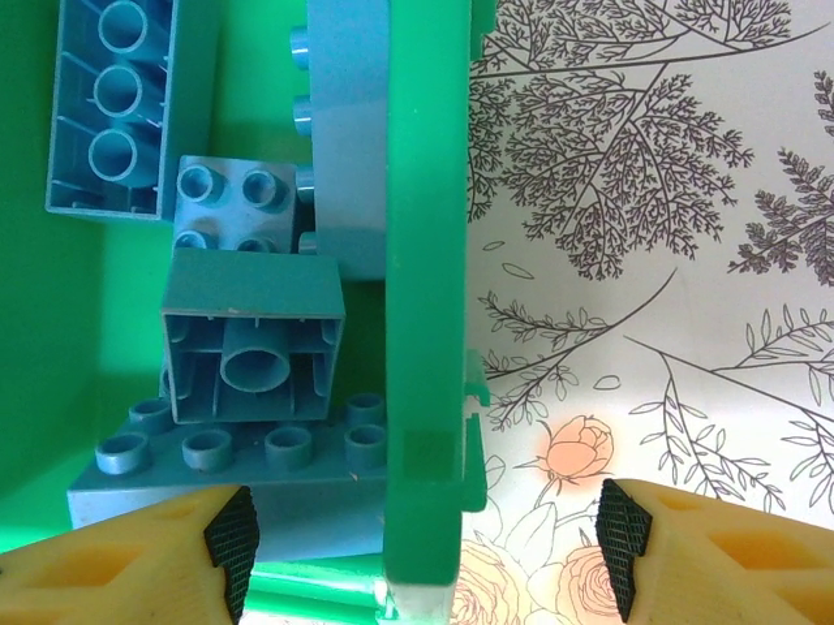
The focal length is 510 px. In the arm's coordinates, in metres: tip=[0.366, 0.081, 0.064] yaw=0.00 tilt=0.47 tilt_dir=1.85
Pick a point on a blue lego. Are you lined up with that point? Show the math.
Blue lego: pixel (134, 68)
Going straight down, the gripper lands at: (427, 505)
Offset right in the picture ≈ -0.075 m
Offset up in the picture ≈ 0.098 m
Picture right, in the arm's axes = (cos(yaw), sin(yaw)) = (cos(0.00), sin(0.00)) = (1.000, 0.000)
Picture up, in the arm's axes = (-sin(yaw), cos(yaw)) = (0.000, 1.000)
Move = offset right · picture right + offset up · picture up = -0.075 · (1.000, 0.000) + 0.098 · (0.000, 1.000) = (-0.075, 0.098) m
New position = tip + move = (0.366, 0.081) + (-0.075, 0.098) = (0.291, 0.179) m
Length of the move = √((-0.075)² + 0.098²) = 0.123 m
Lined up (within 0.02 m)? 0.123 ≥ 0.02, so no
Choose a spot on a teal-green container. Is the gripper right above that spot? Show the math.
Teal-green container: pixel (82, 280)
Going straight down, the gripper lands at: (427, 505)
Offset right in the picture ≈ -0.100 m
Offset up in the picture ≈ 0.046 m
Picture right, in the arm's axes = (cos(yaw), sin(yaw)) = (cos(0.00), sin(0.00)) = (1.000, 0.000)
Picture up, in the arm's axes = (-sin(yaw), cos(yaw)) = (0.000, 1.000)
Move = offset right · picture right + offset up · picture up = -0.100 · (1.000, 0.000) + 0.046 · (0.000, 1.000) = (-0.100, 0.046) m
New position = tip + move = (0.366, 0.081) + (-0.100, 0.046) = (0.266, 0.127) m
Length of the move = √((-0.100)² + 0.046²) = 0.110 m
Lined up (within 0.02 m)? 0.110 ≥ 0.02, so no
